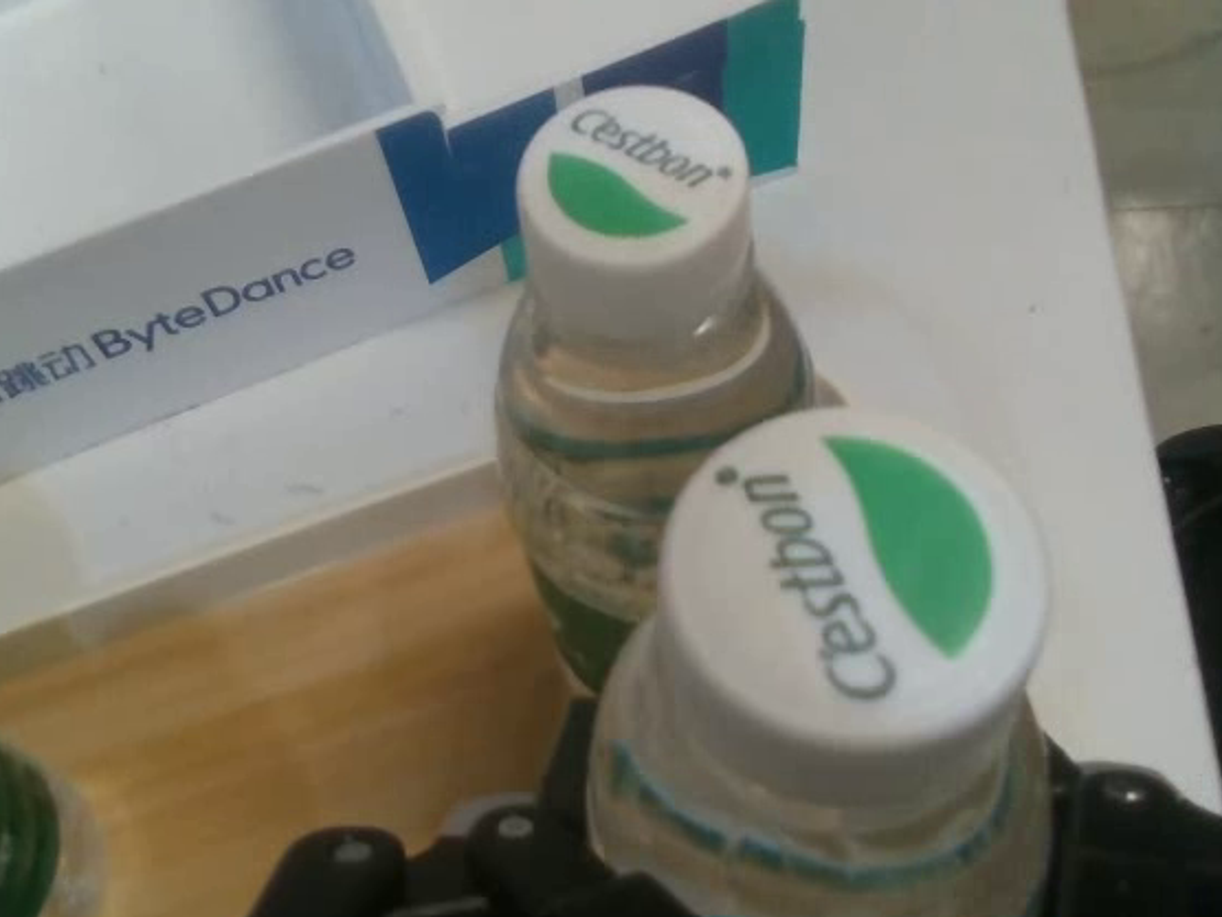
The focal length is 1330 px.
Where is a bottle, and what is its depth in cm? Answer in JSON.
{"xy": [653, 341], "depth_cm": 18.7}
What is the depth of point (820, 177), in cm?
42.0
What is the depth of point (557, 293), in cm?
18.5
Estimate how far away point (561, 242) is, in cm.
17.7
